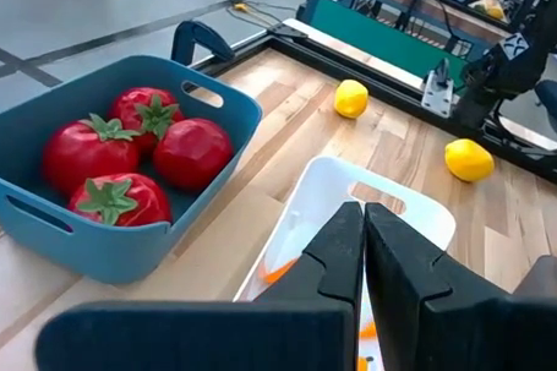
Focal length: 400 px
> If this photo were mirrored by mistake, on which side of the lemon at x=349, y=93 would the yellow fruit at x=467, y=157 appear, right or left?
left
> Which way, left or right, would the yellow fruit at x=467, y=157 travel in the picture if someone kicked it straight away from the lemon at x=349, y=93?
right
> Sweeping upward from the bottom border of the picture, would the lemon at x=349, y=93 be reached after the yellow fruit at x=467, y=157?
yes
